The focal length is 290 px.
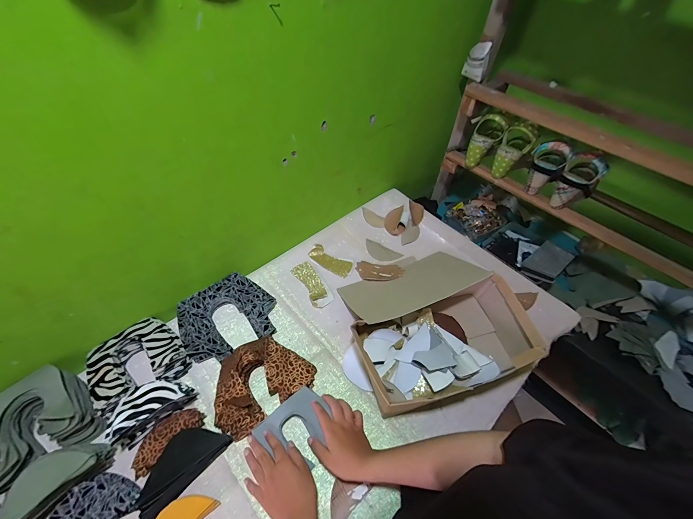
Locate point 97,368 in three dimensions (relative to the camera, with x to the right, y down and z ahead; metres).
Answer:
(-0.466, 0.204, 0.546)

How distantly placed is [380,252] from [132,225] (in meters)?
0.559

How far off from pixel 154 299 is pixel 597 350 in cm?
112.1

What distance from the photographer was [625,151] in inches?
24.80

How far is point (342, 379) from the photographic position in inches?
23.74

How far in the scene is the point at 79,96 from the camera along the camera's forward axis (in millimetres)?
358

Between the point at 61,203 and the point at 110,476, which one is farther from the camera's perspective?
the point at 110,476

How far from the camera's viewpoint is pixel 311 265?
77.3 cm

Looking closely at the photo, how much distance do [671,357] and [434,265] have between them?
696 mm

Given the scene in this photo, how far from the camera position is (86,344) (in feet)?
1.850

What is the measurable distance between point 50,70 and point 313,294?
55.3cm

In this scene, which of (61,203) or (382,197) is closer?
(61,203)

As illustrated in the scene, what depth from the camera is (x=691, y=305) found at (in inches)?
33.23

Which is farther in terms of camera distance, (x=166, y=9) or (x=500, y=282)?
(x=500, y=282)

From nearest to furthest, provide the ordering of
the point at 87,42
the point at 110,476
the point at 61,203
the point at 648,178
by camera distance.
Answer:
the point at 87,42 → the point at 61,203 → the point at 110,476 → the point at 648,178

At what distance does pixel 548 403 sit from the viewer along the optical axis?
1260 millimetres

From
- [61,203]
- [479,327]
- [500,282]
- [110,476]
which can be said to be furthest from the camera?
[479,327]

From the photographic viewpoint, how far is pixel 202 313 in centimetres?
65.1

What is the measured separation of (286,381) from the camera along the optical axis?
0.570m

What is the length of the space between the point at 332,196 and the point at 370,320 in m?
0.361

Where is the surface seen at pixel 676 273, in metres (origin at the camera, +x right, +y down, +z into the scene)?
(0.758, 0.032, 0.670)

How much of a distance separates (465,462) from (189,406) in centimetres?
48.5

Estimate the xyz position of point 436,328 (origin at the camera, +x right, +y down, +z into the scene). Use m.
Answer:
(0.206, 0.157, 0.666)
